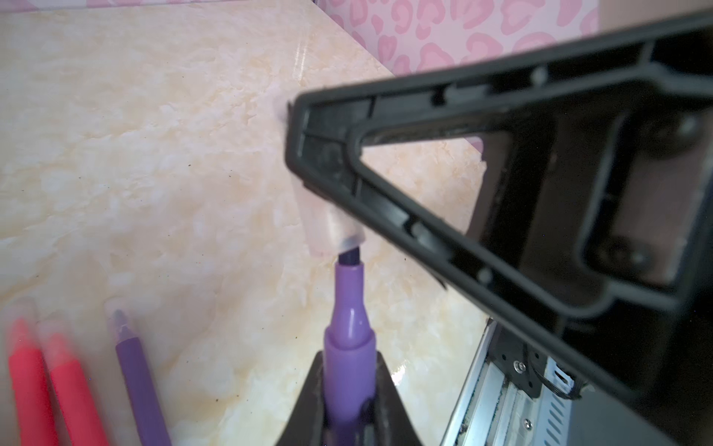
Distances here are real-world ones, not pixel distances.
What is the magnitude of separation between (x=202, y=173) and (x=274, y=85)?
21.1 cm

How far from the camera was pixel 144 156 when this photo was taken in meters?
0.291

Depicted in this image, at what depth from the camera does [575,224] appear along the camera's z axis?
0.052 meters

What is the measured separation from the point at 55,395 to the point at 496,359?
0.416 meters

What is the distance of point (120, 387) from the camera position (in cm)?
19.5

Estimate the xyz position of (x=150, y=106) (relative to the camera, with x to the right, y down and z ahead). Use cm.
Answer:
(-25.6, -14.2, 32.6)

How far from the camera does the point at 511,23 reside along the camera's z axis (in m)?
0.464

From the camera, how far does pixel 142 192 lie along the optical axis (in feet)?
0.887

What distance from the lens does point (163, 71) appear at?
36.1 centimetres

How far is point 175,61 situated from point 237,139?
16.5 cm

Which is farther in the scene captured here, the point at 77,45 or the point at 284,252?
the point at 77,45

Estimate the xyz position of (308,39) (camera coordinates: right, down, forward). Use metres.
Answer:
(-0.081, -0.364, 0.533)

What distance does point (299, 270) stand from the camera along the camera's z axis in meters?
0.286

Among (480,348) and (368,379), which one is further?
(480,348)

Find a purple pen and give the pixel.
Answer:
[349, 339]

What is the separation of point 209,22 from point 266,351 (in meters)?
0.527

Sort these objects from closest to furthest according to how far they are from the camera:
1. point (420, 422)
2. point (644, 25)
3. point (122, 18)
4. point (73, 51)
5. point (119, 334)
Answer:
point (644, 25)
point (119, 334)
point (420, 422)
point (73, 51)
point (122, 18)

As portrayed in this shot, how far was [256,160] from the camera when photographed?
0.339 m
